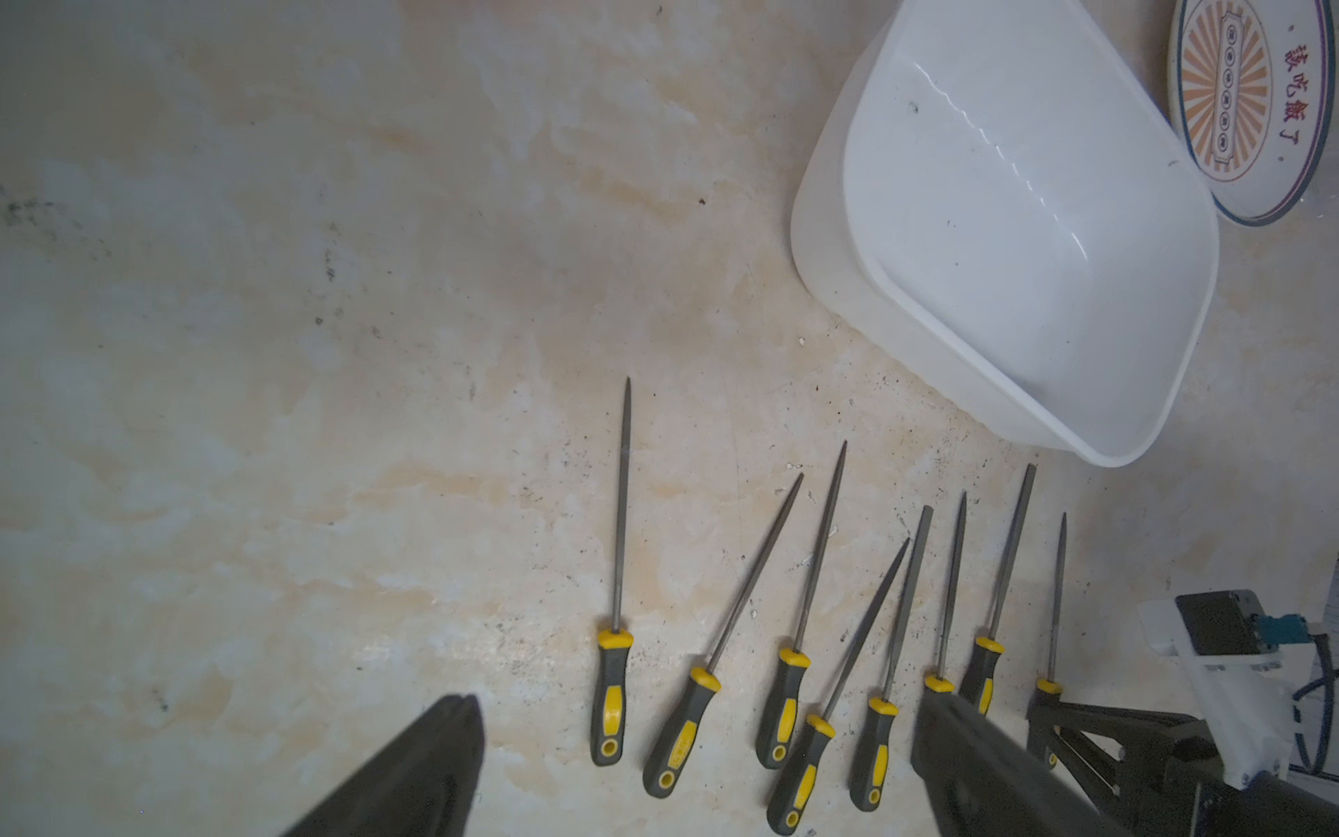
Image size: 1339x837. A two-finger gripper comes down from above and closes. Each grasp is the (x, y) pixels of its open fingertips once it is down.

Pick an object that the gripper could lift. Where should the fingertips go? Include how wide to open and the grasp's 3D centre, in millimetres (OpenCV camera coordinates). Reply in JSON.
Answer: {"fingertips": [[745, 684], [817, 688]], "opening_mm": 48, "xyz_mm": [57, 131, 262]}

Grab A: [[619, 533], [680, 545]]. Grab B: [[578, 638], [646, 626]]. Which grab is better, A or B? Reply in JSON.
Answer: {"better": "B", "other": "slips"}

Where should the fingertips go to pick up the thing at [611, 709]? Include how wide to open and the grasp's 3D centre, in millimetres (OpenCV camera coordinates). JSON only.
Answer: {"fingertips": [[552, 691], [658, 663]], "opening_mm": 52, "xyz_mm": [-36, 110, 229]}

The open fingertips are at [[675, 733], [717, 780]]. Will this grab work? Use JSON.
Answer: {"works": false, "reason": "finger_hits_object"}

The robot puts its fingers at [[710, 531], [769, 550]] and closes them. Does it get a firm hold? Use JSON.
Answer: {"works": false, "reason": "slips"}

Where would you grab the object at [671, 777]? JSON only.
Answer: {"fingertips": [[652, 699], [714, 727]]}

